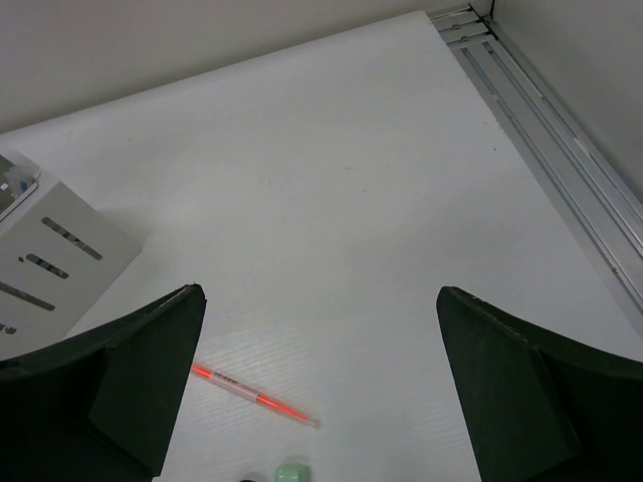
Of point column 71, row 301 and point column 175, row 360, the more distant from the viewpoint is point column 71, row 301.
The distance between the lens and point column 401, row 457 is 12 inches.
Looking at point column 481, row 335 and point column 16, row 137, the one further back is point column 16, row 137.
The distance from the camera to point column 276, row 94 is 20 inches.
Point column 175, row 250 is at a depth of 17 inches.
